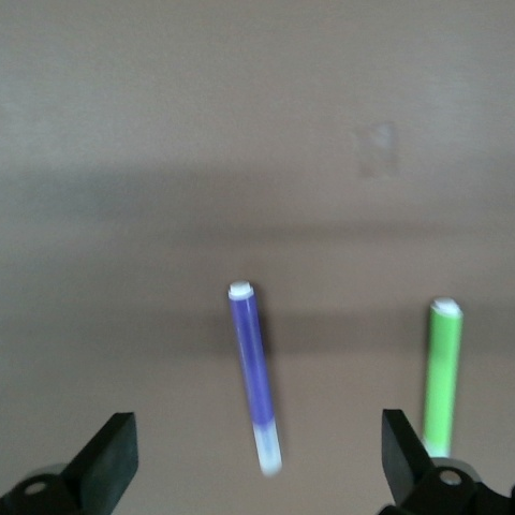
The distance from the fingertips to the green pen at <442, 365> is 14.0 cm.
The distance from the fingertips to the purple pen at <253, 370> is 10.2 cm.
